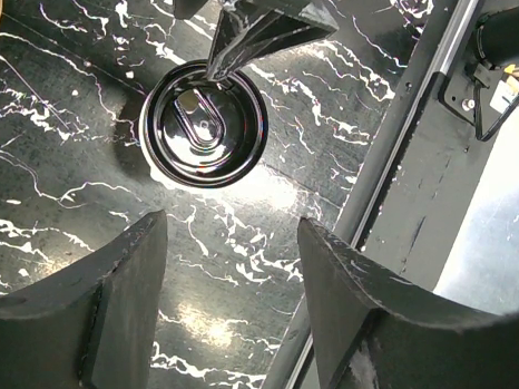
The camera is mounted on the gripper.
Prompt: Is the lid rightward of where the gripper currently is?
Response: Nope.

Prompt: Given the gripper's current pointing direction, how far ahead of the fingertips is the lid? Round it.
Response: 14 centimetres.

